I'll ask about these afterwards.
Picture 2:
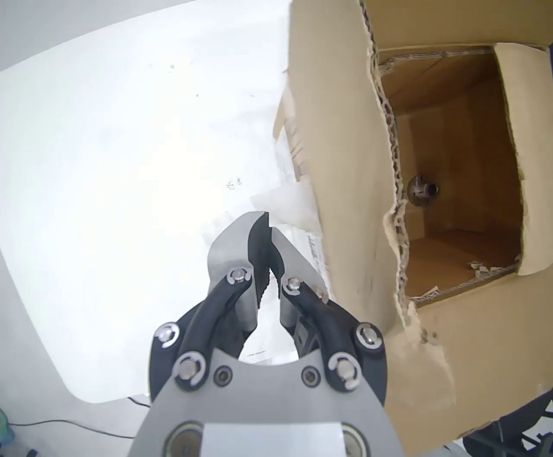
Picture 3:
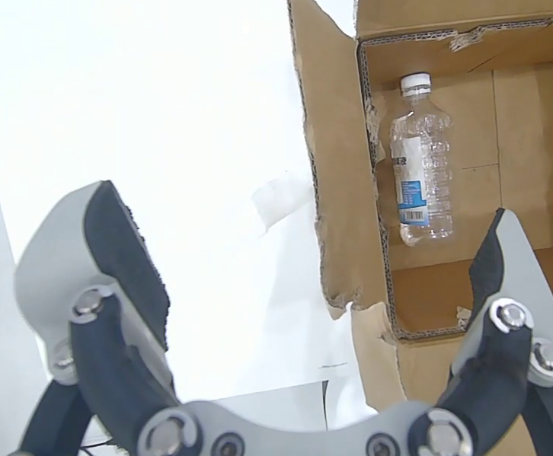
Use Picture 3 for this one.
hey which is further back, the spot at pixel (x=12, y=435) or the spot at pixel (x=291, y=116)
the spot at pixel (x=12, y=435)
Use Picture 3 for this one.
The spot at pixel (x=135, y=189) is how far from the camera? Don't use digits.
forty-four centimetres
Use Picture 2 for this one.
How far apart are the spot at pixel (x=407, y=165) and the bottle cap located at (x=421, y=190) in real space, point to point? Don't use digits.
five centimetres
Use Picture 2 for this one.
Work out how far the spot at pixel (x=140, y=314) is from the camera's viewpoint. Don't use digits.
thirty-four centimetres
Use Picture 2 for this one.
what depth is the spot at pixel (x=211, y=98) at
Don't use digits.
thirty-one centimetres
